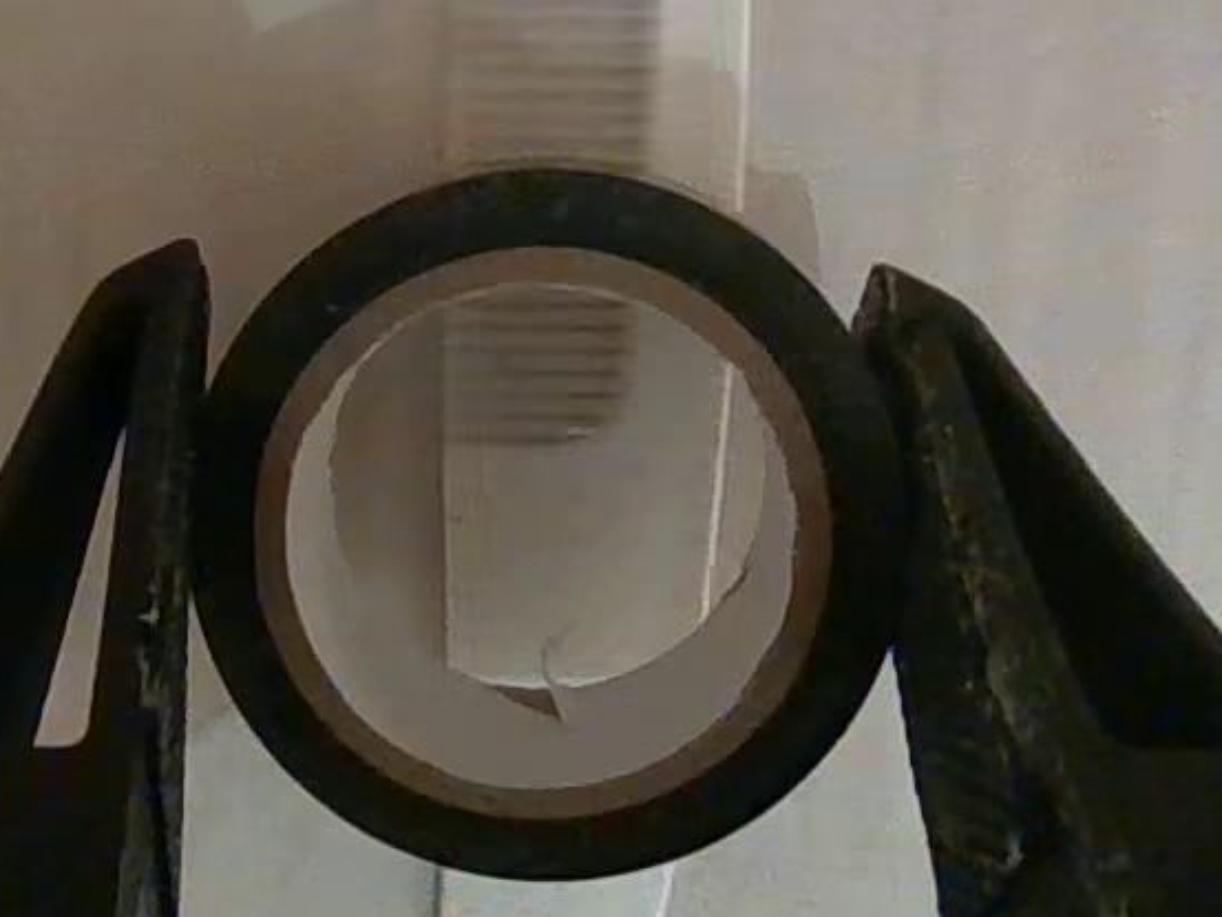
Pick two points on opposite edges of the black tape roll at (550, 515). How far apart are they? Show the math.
Actual size: about 5.0 cm
Edge pixels: (550, 171), (550, 878)
Size in the image = 878 - 171 = 707 px
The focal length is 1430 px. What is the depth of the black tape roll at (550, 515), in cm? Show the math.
Distance from the camera = focal length * actual size / size in the image = 1430 * 5.0 / 707 = 10.1 cm
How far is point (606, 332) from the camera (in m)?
0.136
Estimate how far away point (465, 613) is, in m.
0.141
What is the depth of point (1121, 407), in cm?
14.1
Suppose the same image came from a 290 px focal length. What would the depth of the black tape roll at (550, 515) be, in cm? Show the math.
Distance from the camera = focal length * actual size / size in the image = 290 * 5.0 / 707 = 2.1 cm
